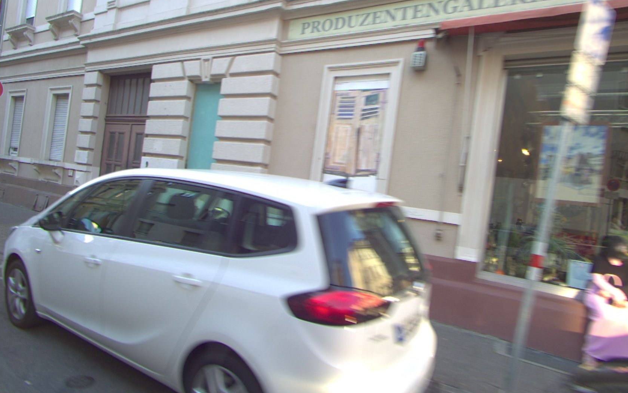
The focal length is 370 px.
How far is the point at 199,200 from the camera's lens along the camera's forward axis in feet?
8.43

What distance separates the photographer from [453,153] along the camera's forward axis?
5244 mm

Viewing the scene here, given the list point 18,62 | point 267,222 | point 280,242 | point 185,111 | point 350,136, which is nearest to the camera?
point 267,222

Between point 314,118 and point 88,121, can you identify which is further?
point 88,121

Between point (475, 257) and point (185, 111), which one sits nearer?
point (475, 257)

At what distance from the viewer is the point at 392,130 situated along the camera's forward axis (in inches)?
223

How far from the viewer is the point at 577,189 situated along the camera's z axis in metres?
5.05

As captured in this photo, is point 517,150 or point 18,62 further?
point 18,62

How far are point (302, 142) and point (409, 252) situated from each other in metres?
4.28

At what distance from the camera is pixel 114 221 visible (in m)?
3.13

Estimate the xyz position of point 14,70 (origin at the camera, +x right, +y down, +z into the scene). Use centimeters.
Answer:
(-1028, -414, 1259)

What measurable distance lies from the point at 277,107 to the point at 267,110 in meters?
0.25

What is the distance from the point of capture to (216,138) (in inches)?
299

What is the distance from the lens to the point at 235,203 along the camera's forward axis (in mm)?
2330

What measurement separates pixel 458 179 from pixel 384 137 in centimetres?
129

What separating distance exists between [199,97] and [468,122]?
5579 millimetres

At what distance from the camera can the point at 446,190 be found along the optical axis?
5245mm

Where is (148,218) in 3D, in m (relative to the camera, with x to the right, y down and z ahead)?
(-1.25, 0.16, 2.77)

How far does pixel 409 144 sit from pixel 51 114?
1123 centimetres

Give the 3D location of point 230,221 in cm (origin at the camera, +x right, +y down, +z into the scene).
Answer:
(-53, 15, 232)

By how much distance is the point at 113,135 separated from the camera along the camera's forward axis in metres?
10.2

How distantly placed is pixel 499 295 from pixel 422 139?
2292mm

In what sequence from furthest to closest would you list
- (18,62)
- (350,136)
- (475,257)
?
(18,62), (350,136), (475,257)
